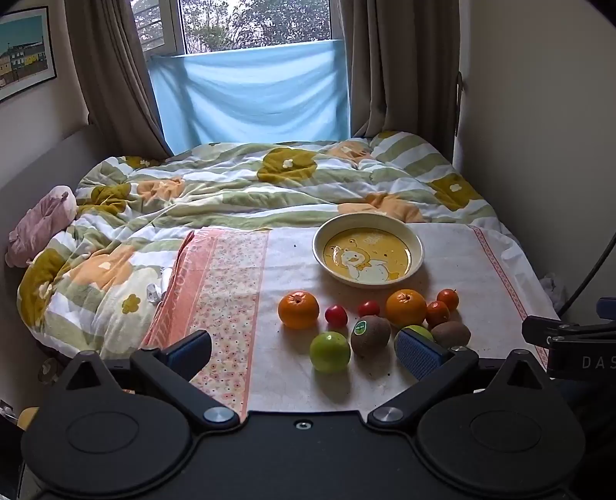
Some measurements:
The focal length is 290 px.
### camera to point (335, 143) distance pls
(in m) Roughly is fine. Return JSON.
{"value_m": 1.41}

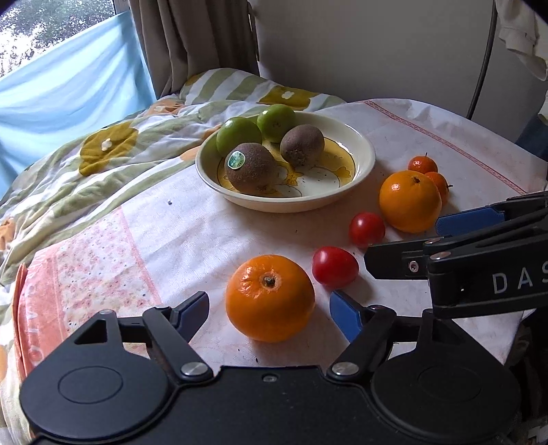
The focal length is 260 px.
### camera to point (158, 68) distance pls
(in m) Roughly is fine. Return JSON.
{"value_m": 0.97}

